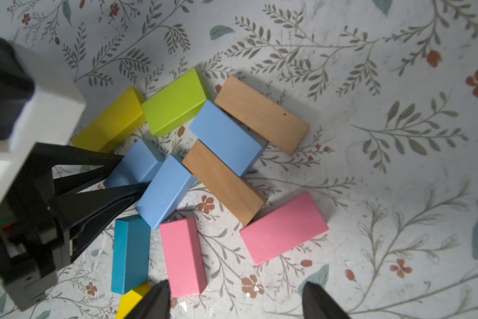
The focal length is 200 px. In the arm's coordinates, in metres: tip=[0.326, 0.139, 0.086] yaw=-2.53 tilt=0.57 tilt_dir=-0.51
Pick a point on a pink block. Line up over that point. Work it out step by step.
Pink block: pixel (287, 228)
Going straight down, the gripper lands at: (262, 253)
Offset right in the picture ≈ 0.018 m
Offset up in the picture ≈ 0.019 m
Picture right, in the arm's axes = (cos(yaw), sin(yaw)) = (cos(-2.53), sin(-2.53)) = (-0.819, -0.574)
Picture up, in the arm's axes = (-sin(yaw), cos(yaw)) = (0.574, -0.819)
Move = offset right × picture right + offset up × picture up = 0.018 × (-0.819, -0.574) + 0.019 × (0.574, -0.819) = (-0.004, -0.026) m
Target = tip + move = (0.326, 0.139) + (-0.004, -0.026) = (0.322, 0.113) m
Length of the move = √((-0.004)² + (-0.026)²) = 0.026 m
Lined up before moving (within 0.02 m)? 0.026 ≥ 0.02, so no
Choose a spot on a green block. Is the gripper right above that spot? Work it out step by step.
Green block: pixel (173, 106)
Going straight down, the gripper lands at: (262, 253)
Offset right in the picture ≈ -0.078 m
Offset up in the picture ≈ 0.113 m
Picture right, in the arm's axes = (cos(yaw), sin(yaw)) = (cos(-2.53), sin(-2.53)) = (-0.819, -0.574)
Picture up, in the arm's axes = (-sin(yaw), cos(yaw)) = (0.574, -0.819)
Move = offset right × picture right + offset up × picture up = -0.078 × (-0.819, -0.574) + 0.113 × (0.574, -0.819) = (0.129, -0.048) m
Target = tip + move = (0.326, 0.139) + (0.129, -0.048) = (0.455, 0.091) m
Length of the move = √(0.129² + (-0.048)²) = 0.138 m
Lined up (within 0.02 m)? 0.138 ≥ 0.02, so no
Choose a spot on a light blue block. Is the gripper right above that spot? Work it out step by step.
Light blue block: pixel (172, 182)
Going straight down, the gripper lands at: (262, 253)
Offset right in the picture ≈ -0.080 m
Offset up in the picture ≈ 0.051 m
Picture right, in the arm's axes = (cos(yaw), sin(yaw)) = (cos(-2.53), sin(-2.53)) = (-0.819, -0.574)
Picture up, in the arm's axes = (-sin(yaw), cos(yaw)) = (0.574, -0.819)
Move = offset right × picture right + offset up × picture up = -0.080 × (-0.819, -0.574) + 0.051 × (0.574, -0.819) = (0.095, 0.004) m
Target = tip + move = (0.326, 0.139) + (0.095, 0.004) = (0.421, 0.143) m
Length of the move = √(0.095² + 0.004²) = 0.095 m
Lined up (within 0.02 m)? 0.095 ≥ 0.02, so no
